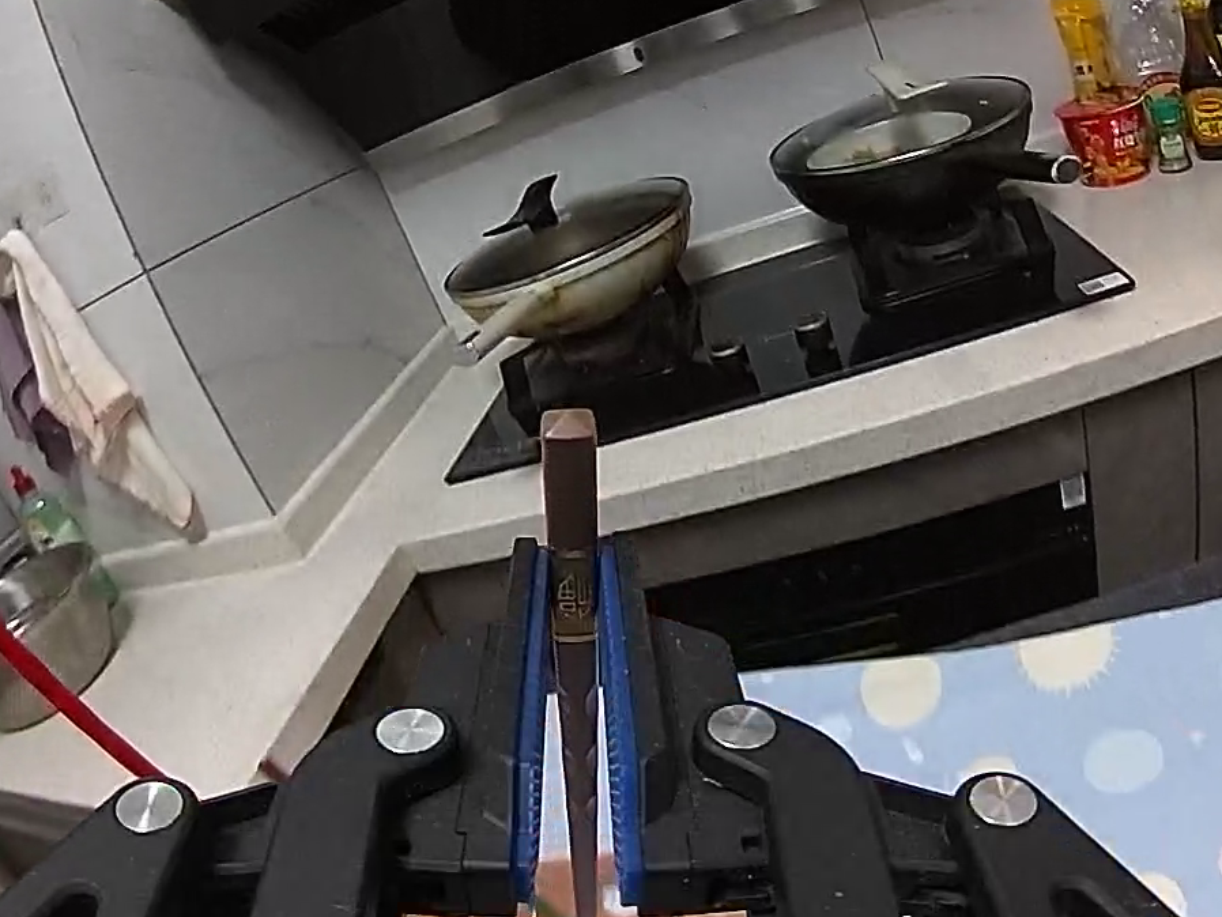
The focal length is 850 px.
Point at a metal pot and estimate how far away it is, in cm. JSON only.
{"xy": [553, 270], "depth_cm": 91.0}
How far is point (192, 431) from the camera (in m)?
0.856
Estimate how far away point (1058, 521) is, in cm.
70.3
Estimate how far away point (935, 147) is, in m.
0.777
